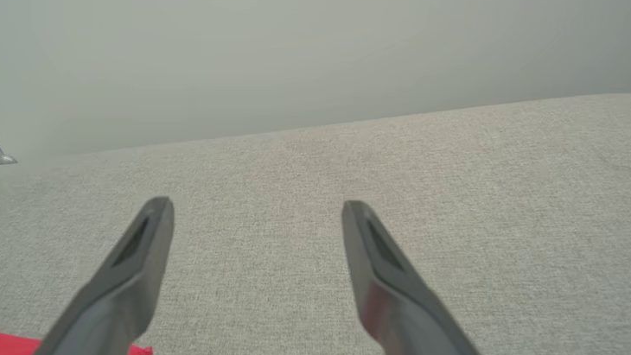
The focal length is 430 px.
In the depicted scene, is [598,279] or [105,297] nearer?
[105,297]

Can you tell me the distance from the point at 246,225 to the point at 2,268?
21.5 centimetres

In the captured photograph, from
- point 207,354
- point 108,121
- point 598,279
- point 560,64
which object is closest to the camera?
point 207,354

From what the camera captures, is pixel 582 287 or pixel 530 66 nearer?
pixel 582 287

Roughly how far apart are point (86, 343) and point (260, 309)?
8.24 inches

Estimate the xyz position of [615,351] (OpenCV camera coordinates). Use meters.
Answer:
(0.146, 0.086, 0.231)

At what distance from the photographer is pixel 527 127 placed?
1.398 ft

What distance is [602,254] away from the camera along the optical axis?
0.284 m

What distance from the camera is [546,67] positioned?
625 mm

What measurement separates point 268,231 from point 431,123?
225mm

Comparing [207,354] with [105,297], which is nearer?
[105,297]

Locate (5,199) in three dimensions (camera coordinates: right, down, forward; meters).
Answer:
(-0.343, 0.026, 0.420)

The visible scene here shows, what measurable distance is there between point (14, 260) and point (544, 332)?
1.263ft

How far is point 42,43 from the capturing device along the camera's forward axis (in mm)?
667

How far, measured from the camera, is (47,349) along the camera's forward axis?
0.196 feet

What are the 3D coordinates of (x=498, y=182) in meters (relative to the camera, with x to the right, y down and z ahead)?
(0.137, 0.004, 0.351)

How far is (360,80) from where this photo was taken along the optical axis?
2.160 feet

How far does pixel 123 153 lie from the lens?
485mm

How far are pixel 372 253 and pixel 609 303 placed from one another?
8.82 inches

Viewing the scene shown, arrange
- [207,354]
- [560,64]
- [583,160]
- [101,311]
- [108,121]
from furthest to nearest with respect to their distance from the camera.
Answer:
[108,121]
[560,64]
[583,160]
[207,354]
[101,311]

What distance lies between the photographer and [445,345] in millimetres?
73

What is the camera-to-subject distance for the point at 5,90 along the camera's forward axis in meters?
0.735

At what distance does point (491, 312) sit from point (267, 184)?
19.9 centimetres
